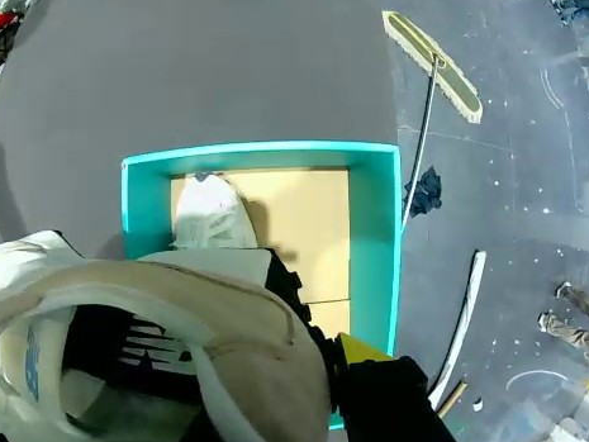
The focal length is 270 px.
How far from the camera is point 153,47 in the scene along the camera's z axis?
0.354m

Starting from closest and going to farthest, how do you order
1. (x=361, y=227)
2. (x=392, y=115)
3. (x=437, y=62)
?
(x=361, y=227) → (x=392, y=115) → (x=437, y=62)

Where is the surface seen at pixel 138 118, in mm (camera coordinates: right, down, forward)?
(-256, -170, 364)

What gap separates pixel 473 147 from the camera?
129.2cm

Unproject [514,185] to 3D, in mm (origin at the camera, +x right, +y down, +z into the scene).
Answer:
(1475, -272, 1356)

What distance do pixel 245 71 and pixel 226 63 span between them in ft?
0.119

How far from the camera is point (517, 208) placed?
1369mm

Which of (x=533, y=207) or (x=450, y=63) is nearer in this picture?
(x=450, y=63)

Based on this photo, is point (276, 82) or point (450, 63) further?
point (450, 63)

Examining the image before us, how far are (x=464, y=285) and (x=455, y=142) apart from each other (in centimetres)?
84.9

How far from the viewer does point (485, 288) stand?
1.369m

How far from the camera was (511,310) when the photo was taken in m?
1.425

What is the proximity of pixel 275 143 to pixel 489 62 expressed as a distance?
80.43 inches

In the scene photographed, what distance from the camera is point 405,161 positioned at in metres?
1.249

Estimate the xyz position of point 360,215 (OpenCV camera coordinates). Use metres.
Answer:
(0.091, -0.008, 0.365)

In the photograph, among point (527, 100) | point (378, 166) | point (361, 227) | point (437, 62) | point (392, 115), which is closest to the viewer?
point (378, 166)

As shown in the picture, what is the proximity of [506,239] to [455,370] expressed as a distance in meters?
0.968

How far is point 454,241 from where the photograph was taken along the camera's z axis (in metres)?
1.311

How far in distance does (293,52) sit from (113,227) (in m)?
0.410

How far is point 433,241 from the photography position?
1296 mm

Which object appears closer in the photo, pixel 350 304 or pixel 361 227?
pixel 361 227

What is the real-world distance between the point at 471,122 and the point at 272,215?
1520 mm

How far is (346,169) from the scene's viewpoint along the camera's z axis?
1.312 ft
